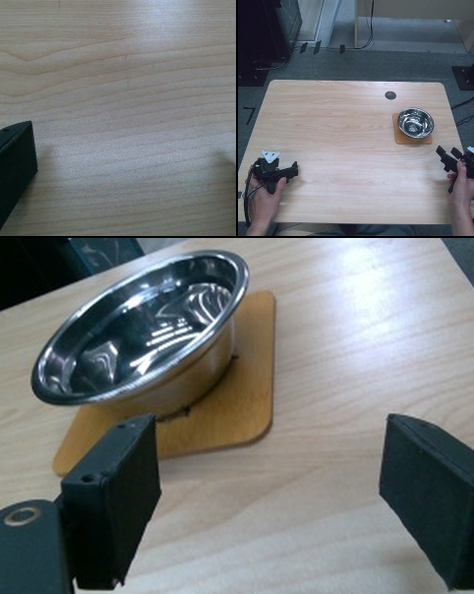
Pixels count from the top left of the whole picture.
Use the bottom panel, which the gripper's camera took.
How much distance lies between the bowl at (140, 329) and pixel (140, 390), point to point? 10.4 centimeters
please estimate depth for the bowl at (140, 329) 25.7 centimeters
Quick one: pixel (140, 240) or pixel (397, 316), which is farther out from the camera? Pixel (140, 240)
Need depth of the mat at (241, 396) from the camera. 20.0 centimeters
How far into the scene is pixel (473, 271), counting from the camera? 121.3 centimeters
